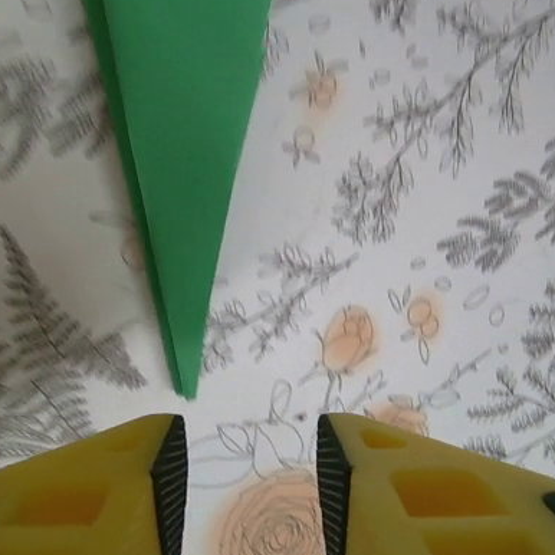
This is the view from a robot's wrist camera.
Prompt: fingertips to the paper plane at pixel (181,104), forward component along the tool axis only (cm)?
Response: About 6.3 centimetres along the axis.

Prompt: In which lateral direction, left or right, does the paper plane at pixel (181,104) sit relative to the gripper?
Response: Should be left.

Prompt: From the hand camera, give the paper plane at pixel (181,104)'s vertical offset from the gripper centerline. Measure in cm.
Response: The paper plane at pixel (181,104) is 4.1 centimetres up.

